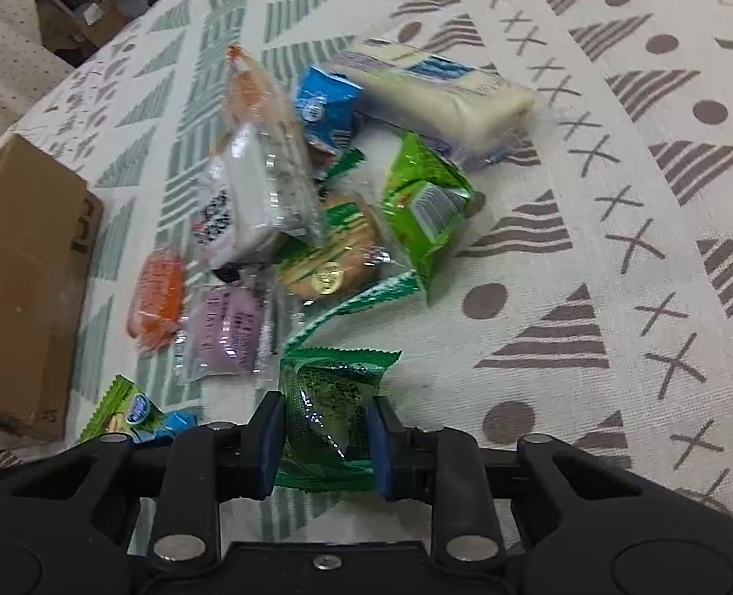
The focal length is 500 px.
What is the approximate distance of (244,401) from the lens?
21.0 cm

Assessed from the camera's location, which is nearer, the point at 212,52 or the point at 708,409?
the point at 708,409

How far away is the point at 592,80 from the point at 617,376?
5.39 inches

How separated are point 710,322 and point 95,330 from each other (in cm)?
32.2

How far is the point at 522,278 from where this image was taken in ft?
0.582

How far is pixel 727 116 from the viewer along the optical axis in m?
0.159

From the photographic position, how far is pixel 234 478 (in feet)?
0.299

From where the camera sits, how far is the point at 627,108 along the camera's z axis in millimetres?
184

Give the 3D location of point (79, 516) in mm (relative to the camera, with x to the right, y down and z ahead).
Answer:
(-40, 32, 57)

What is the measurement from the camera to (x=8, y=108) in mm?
746

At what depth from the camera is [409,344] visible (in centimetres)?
18.7

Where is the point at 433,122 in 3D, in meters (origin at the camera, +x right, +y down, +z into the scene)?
(0.030, -0.074, 0.203)

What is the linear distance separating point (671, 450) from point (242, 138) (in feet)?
0.665

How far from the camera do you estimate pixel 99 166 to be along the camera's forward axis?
0.387 metres

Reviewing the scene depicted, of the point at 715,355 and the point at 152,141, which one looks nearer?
the point at 715,355

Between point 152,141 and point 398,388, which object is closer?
point 398,388

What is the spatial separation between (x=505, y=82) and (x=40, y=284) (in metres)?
0.286
